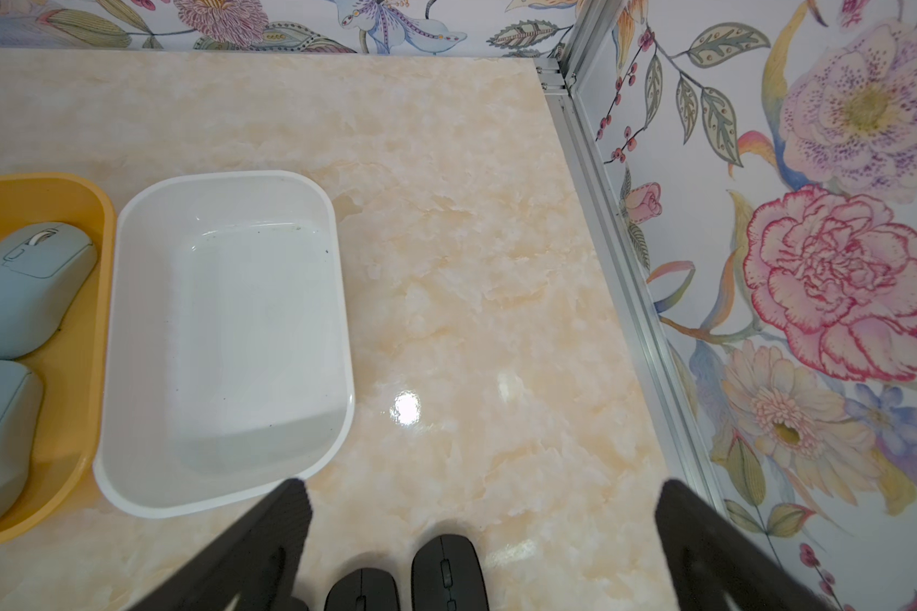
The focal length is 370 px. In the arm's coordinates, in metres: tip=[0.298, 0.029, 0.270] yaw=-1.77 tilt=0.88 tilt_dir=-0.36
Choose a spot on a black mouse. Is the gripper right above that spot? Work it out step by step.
Black mouse: pixel (449, 595)
Going straight down, the gripper lands at: (429, 477)
Gap right in the picture ~ 0.019 m
Gap up in the picture ~ -0.077 m
Picture right, in the arm's axes = (cos(yaw), sin(yaw)) = (cos(-1.77), sin(-1.77)) = (-0.198, -0.980)
Picture up, in the arm's axes = (-sin(yaw), cos(yaw)) = (0.980, -0.198)
Move = gap right * picture right + gap up * picture up = 0.019 * (-0.198, -0.980) + (-0.077) * (0.980, -0.198) = (-0.079, -0.003) m
New position = tip + move = (0.298, 0.029) + (-0.079, -0.003) = (0.219, 0.026) m
Length of the move = sqrt((-0.079)**2 + (-0.003)**2) = 0.079 m
Lined up (within 0.02 m)? 0.079 >= 0.02, so no
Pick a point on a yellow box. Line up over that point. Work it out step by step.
Yellow box: pixel (75, 343)
Going straight down, the gripper lands at: (429, 477)
Gap right in the picture ~ -0.302 m
Gap up in the picture ~ 0.094 m
Picture right, in the arm's axes = (cos(yaw), sin(yaw)) = (cos(-1.77), sin(-1.77)) = (-0.198, -0.980)
Picture up, in the arm's axes = (-sin(yaw), cos(yaw)) = (0.980, -0.198)
Move = gap right * picture right + gap up * picture up = -0.302 * (-0.198, -0.980) + 0.094 * (0.980, -0.198) = (0.152, 0.277) m
New position = tip + move = (0.298, 0.029) + (0.152, 0.277) = (0.450, 0.306) m
Length of the move = sqrt(0.152**2 + 0.277**2) = 0.316 m
Lined up to begin with (within 0.02 m)? 0.316 >= 0.02, so no
